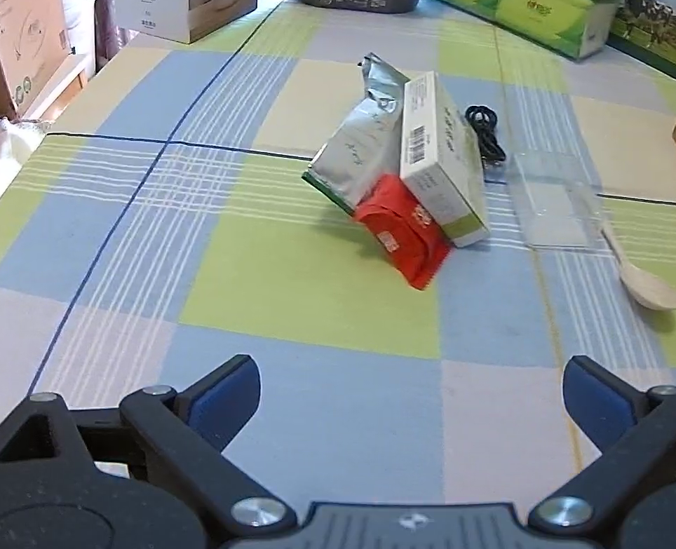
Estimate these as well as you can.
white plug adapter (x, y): Not found
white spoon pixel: 648,280
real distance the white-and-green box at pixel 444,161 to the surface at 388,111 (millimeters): 69
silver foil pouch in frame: Yes
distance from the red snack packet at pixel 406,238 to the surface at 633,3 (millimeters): 549
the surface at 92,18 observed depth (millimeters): 1350
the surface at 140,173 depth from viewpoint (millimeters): 383
